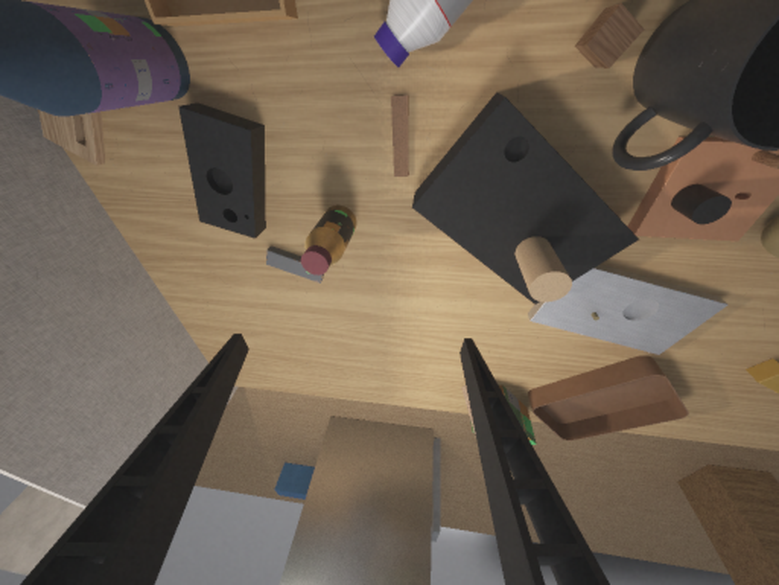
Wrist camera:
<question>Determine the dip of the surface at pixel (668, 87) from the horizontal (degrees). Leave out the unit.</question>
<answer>88</answer>
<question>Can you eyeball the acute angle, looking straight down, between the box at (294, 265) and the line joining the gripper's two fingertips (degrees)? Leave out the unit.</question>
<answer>17</answer>
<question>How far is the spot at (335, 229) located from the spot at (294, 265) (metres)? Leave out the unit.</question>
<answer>0.132</answer>
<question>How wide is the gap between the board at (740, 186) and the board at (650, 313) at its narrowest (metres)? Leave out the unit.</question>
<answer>0.051</answer>
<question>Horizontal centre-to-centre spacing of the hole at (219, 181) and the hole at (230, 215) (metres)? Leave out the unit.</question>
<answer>0.043</answer>
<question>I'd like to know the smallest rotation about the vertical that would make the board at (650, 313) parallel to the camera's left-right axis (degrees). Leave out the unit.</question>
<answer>13</answer>
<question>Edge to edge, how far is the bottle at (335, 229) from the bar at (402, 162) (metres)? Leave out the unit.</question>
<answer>0.073</answer>
